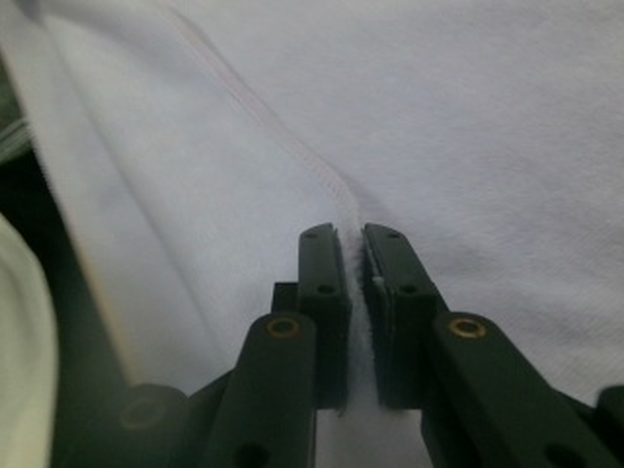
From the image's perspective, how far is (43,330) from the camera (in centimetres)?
22.0

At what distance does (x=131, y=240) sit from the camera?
0.480 feet

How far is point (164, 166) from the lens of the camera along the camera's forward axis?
6.34 inches

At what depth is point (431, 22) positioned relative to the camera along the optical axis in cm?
16.1

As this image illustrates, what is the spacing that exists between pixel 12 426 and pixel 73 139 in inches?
5.16

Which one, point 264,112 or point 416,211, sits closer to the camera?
point 416,211

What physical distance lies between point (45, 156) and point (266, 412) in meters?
0.174

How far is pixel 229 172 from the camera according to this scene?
0.496 feet

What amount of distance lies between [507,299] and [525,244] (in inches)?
0.63

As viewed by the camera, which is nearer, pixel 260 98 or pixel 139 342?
pixel 139 342

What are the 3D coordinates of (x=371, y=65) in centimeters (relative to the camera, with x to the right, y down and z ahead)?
(2.3, -6.4, 16.1)

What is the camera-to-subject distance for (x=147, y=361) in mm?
117

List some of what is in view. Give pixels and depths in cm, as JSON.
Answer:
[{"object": "hem", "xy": [289, 147], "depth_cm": 14.9}]

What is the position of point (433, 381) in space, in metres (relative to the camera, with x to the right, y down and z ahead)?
(0.021, 0.026, 0.073)

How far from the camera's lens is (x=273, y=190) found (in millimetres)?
140

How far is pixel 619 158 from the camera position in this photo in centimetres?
11.4

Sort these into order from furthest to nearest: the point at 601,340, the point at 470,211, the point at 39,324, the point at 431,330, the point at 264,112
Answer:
the point at 39,324 > the point at 264,112 > the point at 470,211 > the point at 601,340 > the point at 431,330
